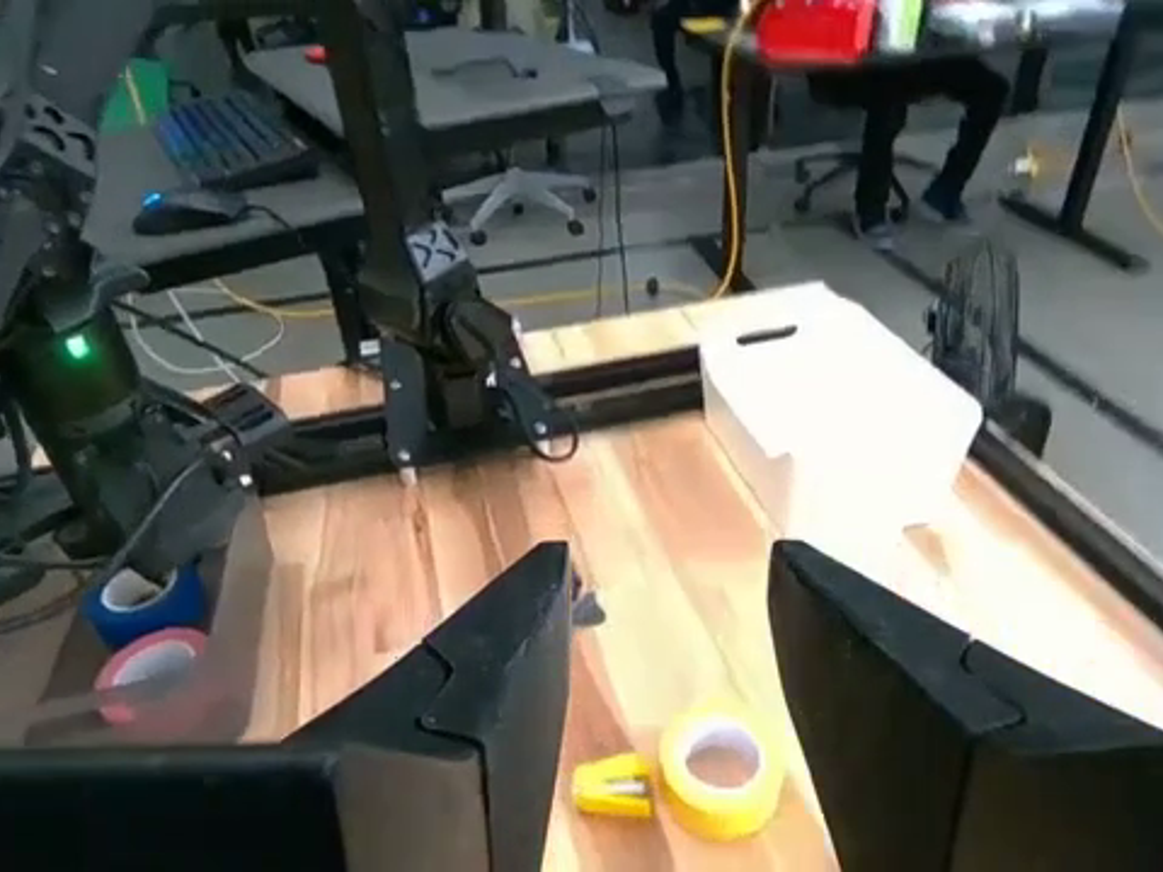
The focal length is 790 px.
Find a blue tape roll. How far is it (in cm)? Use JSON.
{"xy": [132, 606], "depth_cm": 46.4}
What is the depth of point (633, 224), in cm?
315.6
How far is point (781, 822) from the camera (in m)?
0.38
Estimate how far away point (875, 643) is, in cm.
7.4
